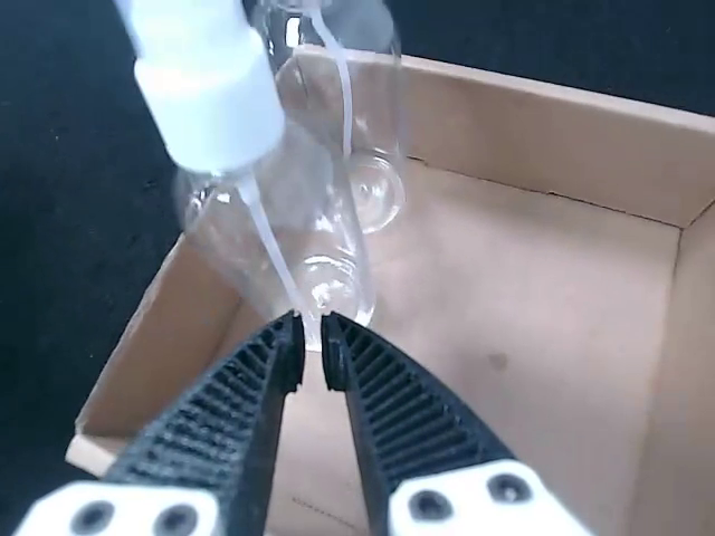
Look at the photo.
- How far is it from the cardboard box located at <525, 101> over to the point at <511, 139>?
- Approximately 1.9 cm.
- Distance of the cardboard box located at <525, 101> from the lens?
- Approximately 15.8 cm.
- distance from camera to the point at <222, 518>?
- Approximately 7.2 cm.
